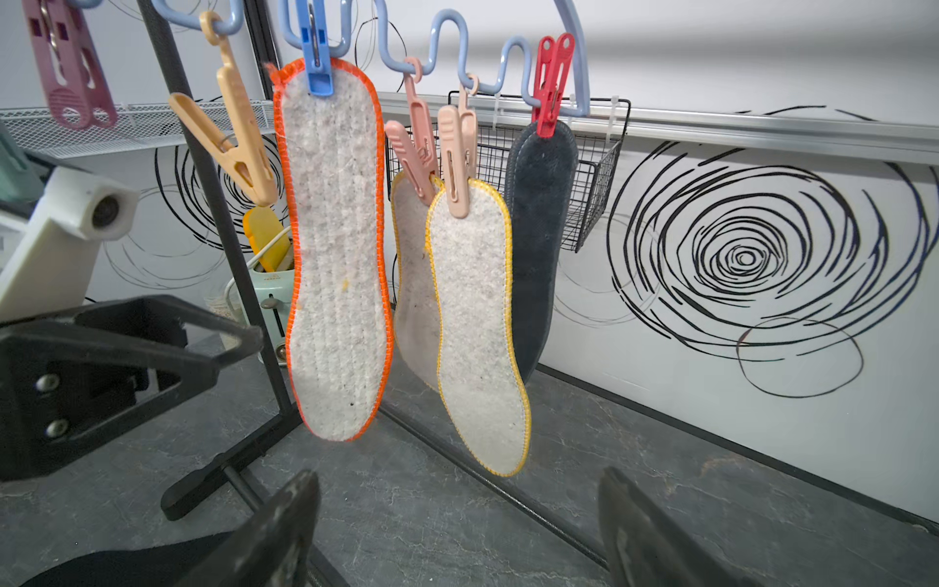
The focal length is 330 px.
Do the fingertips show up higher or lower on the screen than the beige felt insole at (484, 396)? lower
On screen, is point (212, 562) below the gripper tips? yes
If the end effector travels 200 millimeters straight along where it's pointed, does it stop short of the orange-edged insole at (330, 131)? no
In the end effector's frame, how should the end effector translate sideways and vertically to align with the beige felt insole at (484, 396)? 17 millimeters right and 89 millimeters down
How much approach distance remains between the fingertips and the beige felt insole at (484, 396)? about 128 millimeters
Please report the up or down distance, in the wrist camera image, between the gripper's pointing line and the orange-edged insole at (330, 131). 81 millimeters up
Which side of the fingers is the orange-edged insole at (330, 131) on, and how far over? 75 millimeters left
